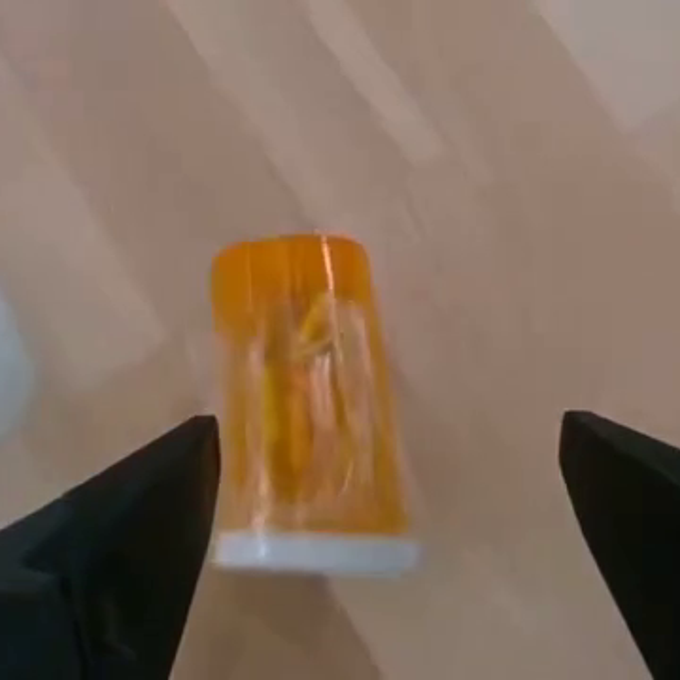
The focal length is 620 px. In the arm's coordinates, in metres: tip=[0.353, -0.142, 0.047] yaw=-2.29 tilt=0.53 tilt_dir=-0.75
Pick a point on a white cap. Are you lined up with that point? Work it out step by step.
White cap: pixel (310, 554)
Where the gripper would land: (387, 447)
Gap right in the image ~ -0.016 m
Gap up in the image ~ -0.021 m
Image right, in the arm's axes = (cos(yaw), sin(yaw)) = (cos(-2.29), sin(-2.29)) = (-0.659, -0.752)
Image up, in the arm's axes = (-sin(yaw), cos(yaw)) = (0.752, -0.659)
Move = gap right * image right + gap up * image up = -0.016 * (-0.659, -0.752) + (-0.021) * (0.752, -0.659) = (-0.005, 0.026) m
New position = tip + move = (0.353, -0.142) + (-0.005, 0.026) = (0.348, -0.116) m
Distance to move = sqrt((-0.005)**2 + 0.026**2) = 0.026 m
Lined up (within 0.02 m)? 0.026 >= 0.02, so no
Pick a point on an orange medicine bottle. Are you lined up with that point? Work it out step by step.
Orange medicine bottle: pixel (301, 401)
Where the gripper would land: (387, 447)
Gap right in the image ~ -0.019 m
Gap up in the image ~ 0.009 m
Image right, in the arm's axes = (cos(yaw), sin(yaw)) = (cos(-2.29), sin(-2.29)) = (-0.659, -0.752)
Image up, in the arm's axes = (-sin(yaw), cos(yaw)) = (0.752, -0.659)
Move = gap right * image right + gap up * image up = -0.019 * (-0.659, -0.752) + 0.009 * (0.752, -0.659) = (0.019, 0.008) m
New position = tip + move = (0.353, -0.142) + (0.019, 0.008) = (0.372, -0.134) m
Distance to move = sqrt(0.019**2 + 0.008**2) = 0.021 m
Lined up (within 0.02 m)? 0.021 >= 0.02, so no
